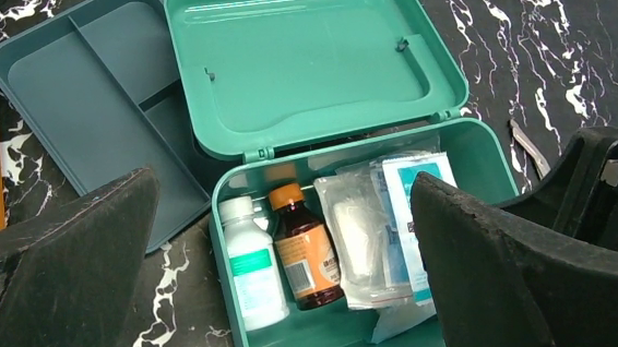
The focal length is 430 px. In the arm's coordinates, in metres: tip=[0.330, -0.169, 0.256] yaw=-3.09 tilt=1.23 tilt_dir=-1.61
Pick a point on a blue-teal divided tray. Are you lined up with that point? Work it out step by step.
Blue-teal divided tray: pixel (90, 75)
Where the gripper would land, going straight down: (221, 237)
Error right in the image ≈ -0.124 m
Error up in the image ≈ 0.143 m
Image right, in the arm's axes = (cos(yaw), sin(yaw)) = (cos(-3.09), sin(-3.09)) = (-0.999, -0.052)
Image up, in the arm's axes = (-sin(yaw), cos(yaw)) = (0.052, -0.999)
Move = error right × image right + error up × image up = -0.124 × (-0.999, -0.052) + 0.143 × (0.052, -0.999) = (0.131, -0.136) m
Target = tip + move = (0.330, -0.169) + (0.131, -0.136) = (0.461, -0.305) m
Length of the move = √(0.131² + (-0.136)²) = 0.189 m
Lined up (within 0.02 m)? 0.189 ≥ 0.02, so no
